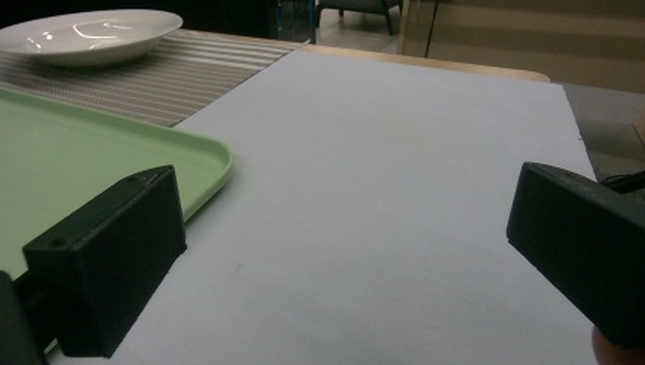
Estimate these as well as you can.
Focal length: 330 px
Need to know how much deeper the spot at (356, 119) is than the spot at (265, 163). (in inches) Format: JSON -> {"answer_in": 2.1}
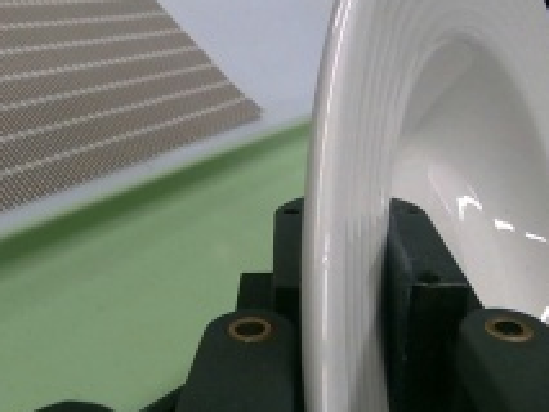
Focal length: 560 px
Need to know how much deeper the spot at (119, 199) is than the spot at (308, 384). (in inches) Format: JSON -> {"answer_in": 4.6}
